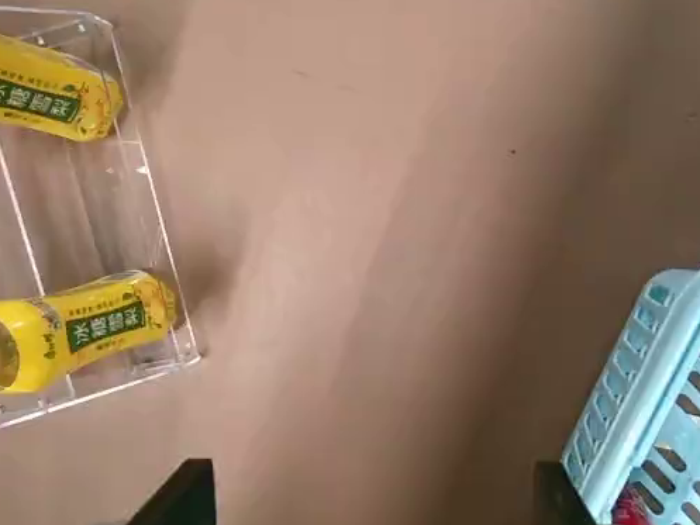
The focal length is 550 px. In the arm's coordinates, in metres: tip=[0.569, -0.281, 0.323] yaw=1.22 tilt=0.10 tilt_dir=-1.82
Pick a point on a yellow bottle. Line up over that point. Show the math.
Yellow bottle: at (14, 346)
Spot straight below the gripper: (439, 299)
Gap right in the image ≈ -0.250 m
Gap up in the image ≈ -0.005 m
Image right, in the arm's axes = (cos(yaw), sin(yaw)) = (cos(1.22), sin(1.22)) = (0.344, 0.939)
Image up, in the arm's axes = (-sin(yaw), cos(yaw)) = (-0.939, 0.344)
Move = gap right × image right + gap up × image up = -0.250 × (0.344, 0.939) + (-0.005) × (-0.939, 0.344) = (-0.081, -0.236) m
New position = tip + move = (0.569, -0.281) + (-0.081, -0.236) = (0.488, -0.517) m
Distance to move = √((-0.081)² + (-0.236)²) = 0.250 m
Lined up already (within 0.02 m)? 0.250 ≥ 0.02, so no
